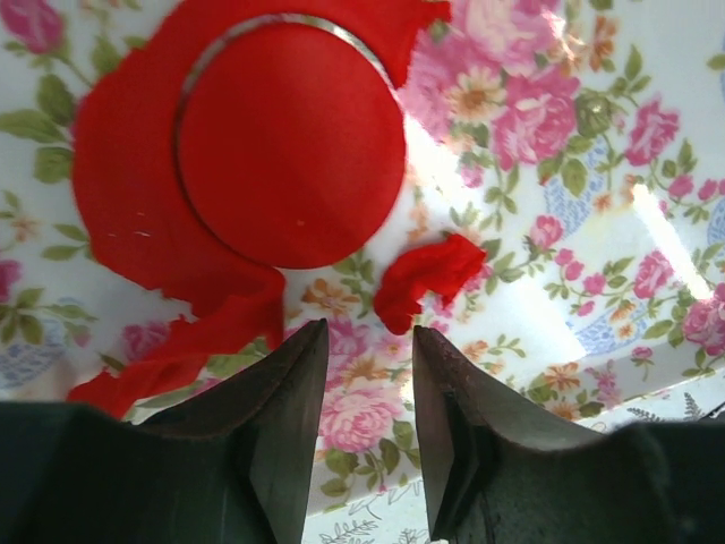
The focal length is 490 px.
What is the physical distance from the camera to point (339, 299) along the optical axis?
0.520ft

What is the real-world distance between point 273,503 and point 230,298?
77mm

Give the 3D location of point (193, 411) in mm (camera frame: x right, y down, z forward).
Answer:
(-28, 23, 81)

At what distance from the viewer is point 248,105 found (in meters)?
0.126

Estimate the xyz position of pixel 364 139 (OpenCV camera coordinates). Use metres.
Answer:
(0.001, -0.036, 0.133)

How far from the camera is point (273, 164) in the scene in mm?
133

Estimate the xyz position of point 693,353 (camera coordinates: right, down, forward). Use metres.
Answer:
(0.133, 0.033, 0.191)

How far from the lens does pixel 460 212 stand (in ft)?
0.499

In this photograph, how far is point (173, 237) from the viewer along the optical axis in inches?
5.44

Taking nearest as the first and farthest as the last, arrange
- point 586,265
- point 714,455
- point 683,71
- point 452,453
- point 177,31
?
point 714,455, point 452,453, point 177,31, point 683,71, point 586,265

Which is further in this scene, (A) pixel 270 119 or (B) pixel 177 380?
(B) pixel 177 380

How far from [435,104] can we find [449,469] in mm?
98

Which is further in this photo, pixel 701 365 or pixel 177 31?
pixel 701 365

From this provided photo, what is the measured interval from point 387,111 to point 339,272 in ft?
0.167

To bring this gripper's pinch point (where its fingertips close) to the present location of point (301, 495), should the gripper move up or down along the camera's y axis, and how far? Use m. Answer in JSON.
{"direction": "down", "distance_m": 0.033}

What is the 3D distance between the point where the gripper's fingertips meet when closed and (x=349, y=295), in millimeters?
17

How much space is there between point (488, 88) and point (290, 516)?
0.120m

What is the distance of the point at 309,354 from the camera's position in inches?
4.81

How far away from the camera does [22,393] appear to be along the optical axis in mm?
146

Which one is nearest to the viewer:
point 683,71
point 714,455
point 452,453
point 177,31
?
point 714,455

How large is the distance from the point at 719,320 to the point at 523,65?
14.0 cm

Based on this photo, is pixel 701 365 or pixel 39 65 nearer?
pixel 39 65

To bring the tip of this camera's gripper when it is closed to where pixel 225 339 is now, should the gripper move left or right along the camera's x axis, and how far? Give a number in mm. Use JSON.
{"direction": "left", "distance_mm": 44}

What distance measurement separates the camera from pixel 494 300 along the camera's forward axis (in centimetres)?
16.9

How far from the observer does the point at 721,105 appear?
0.152 meters

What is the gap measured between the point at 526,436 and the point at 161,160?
0.364 feet

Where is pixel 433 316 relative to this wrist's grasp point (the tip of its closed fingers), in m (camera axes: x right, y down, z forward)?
(0.023, -0.005, 0.018)
